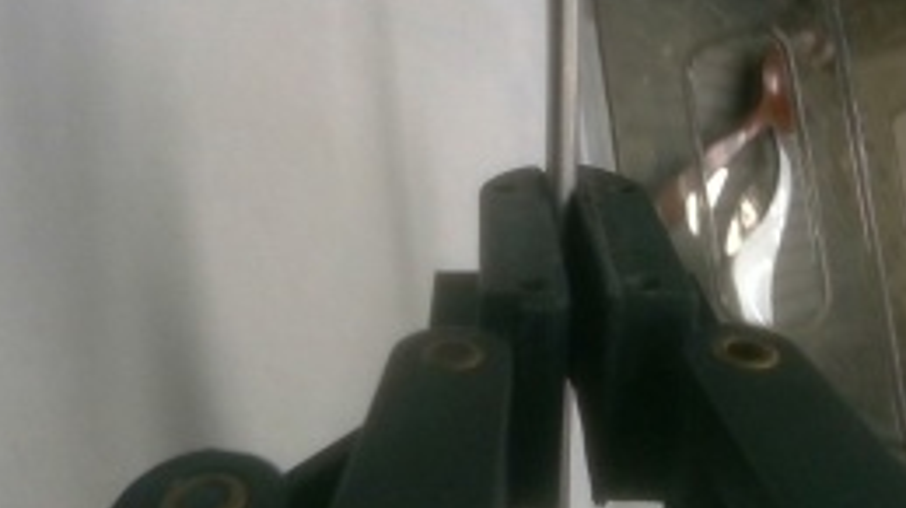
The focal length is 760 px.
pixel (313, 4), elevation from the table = 0 inches
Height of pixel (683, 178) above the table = 1 inch
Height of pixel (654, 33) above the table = 1 inch
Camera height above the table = 5 inches
